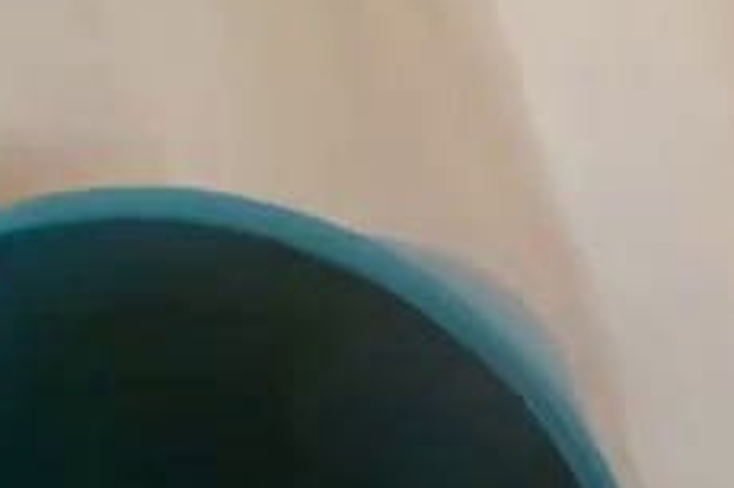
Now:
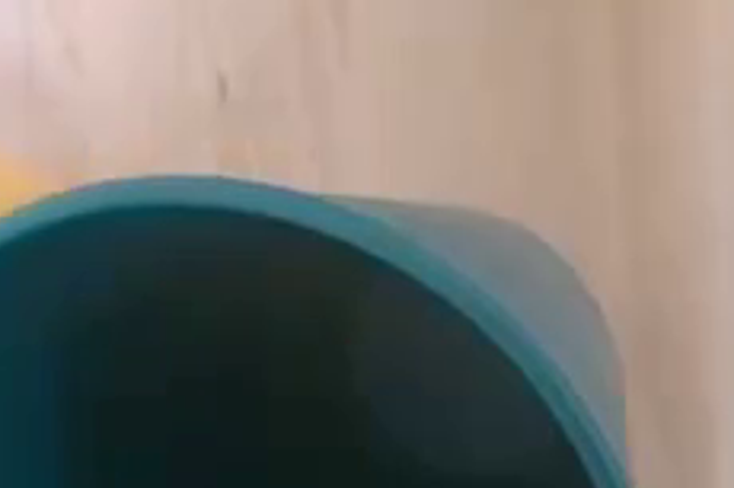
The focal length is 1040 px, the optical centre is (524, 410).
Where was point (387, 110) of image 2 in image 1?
out of view
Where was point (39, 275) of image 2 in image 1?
on the gripper
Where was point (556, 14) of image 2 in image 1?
out of view
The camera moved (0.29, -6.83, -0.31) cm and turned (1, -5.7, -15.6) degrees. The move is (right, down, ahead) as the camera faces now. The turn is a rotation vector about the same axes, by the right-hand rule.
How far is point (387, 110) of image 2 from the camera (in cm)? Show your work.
In image 1: out of view, so can't triangulate
Estimated depth ≈ 31.7 cm
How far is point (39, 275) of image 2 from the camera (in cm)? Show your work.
In image 1: it moves with the camera, so can't triangulate
Estimated depth ≈ 10.5 cm
